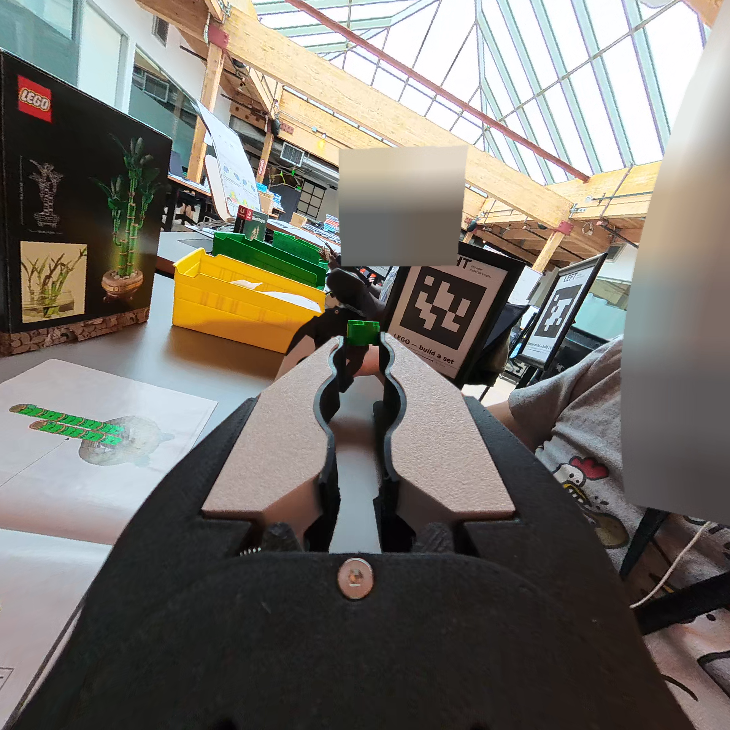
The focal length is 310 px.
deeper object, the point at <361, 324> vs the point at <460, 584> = the point at <361, 324>
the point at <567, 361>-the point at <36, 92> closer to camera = the point at <36, 92>
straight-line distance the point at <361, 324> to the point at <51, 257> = 37.9 cm
